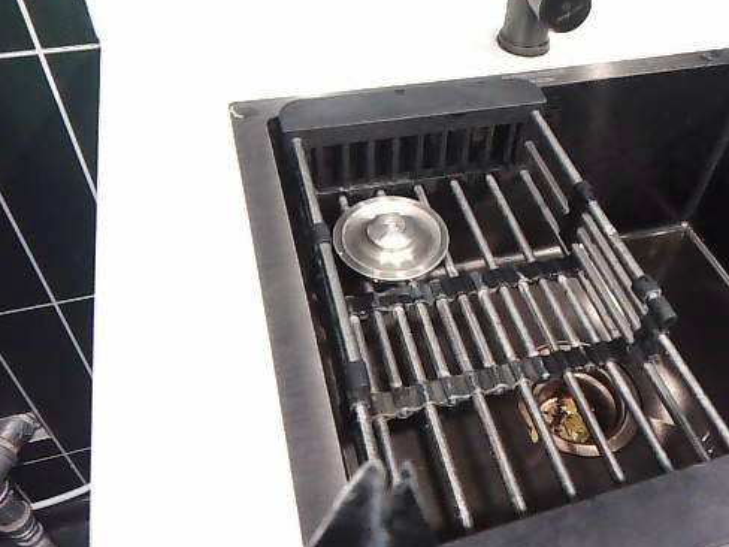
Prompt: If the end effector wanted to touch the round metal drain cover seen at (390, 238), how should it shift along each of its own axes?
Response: 42 millimetres to the left, 175 millimetres down and 368 millimetres forward

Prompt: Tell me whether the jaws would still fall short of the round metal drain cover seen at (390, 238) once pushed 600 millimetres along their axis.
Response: no

